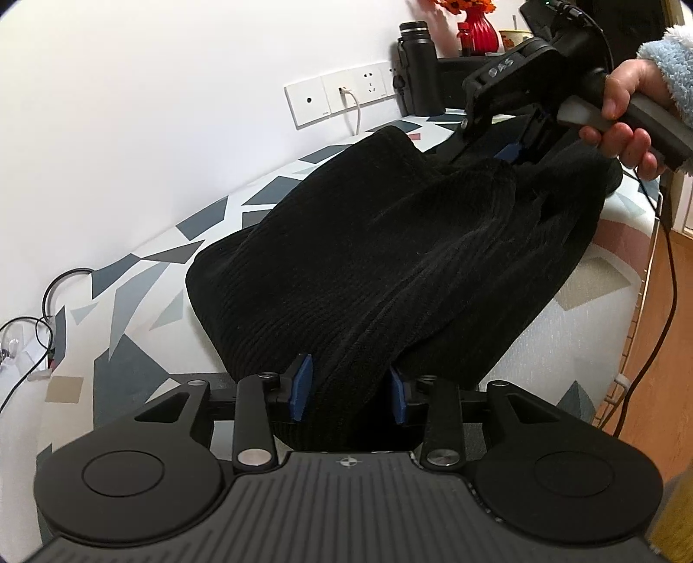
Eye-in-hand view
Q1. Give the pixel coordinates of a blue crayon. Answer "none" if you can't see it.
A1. none

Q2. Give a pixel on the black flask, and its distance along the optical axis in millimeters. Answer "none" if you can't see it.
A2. (418, 65), 555 millimeters

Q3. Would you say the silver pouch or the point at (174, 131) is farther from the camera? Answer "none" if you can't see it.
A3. none

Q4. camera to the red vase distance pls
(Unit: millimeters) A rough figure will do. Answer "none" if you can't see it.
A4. From where the picture was taken, the red vase is about 569 millimeters away.

